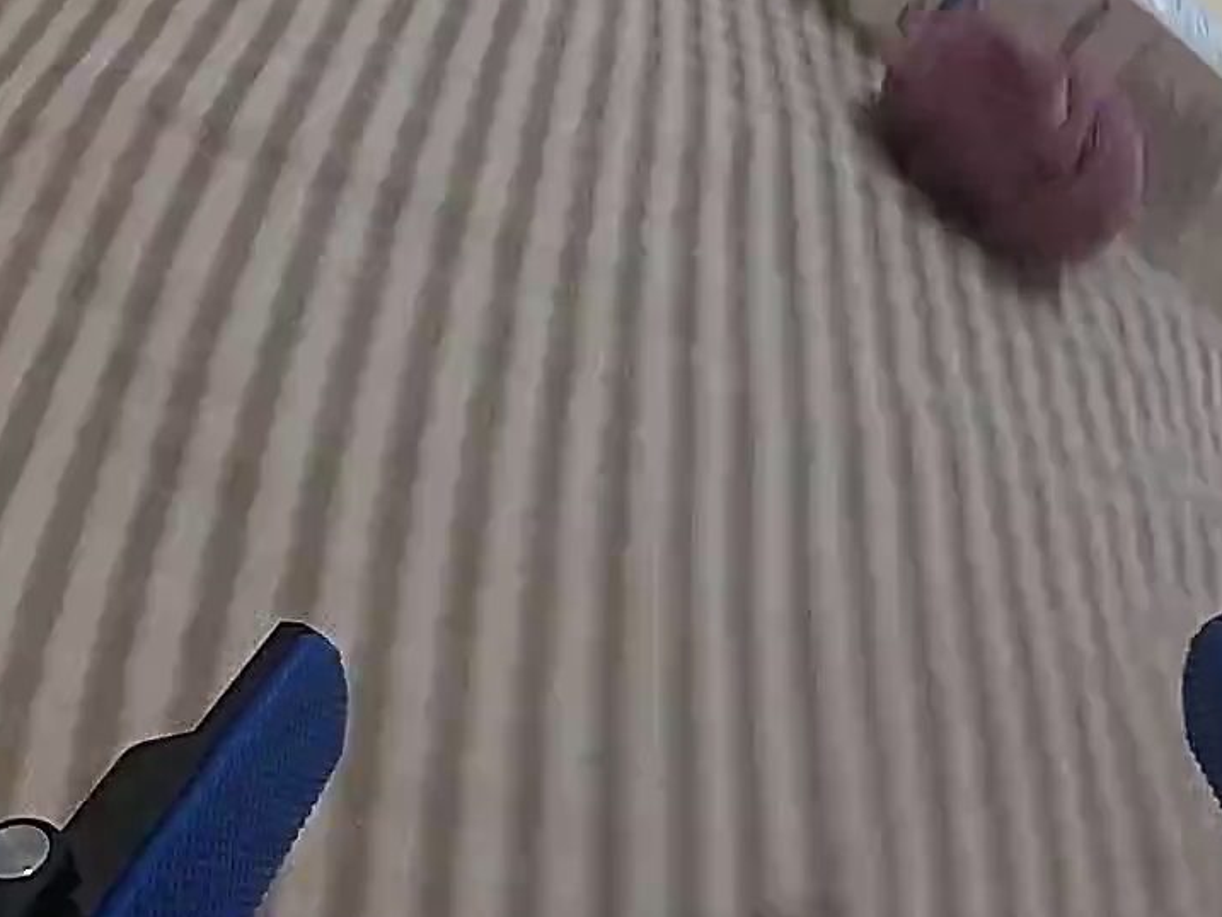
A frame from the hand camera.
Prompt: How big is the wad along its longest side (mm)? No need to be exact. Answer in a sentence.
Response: The true length of the wad, not its pixel size, is 83mm.

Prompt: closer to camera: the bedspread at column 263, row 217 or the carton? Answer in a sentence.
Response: Of the bedspread and the carton, the camera is closer to the bedspread.

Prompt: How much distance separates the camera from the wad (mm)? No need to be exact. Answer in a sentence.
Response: Looking through the camera, the wad is about 266mm away.

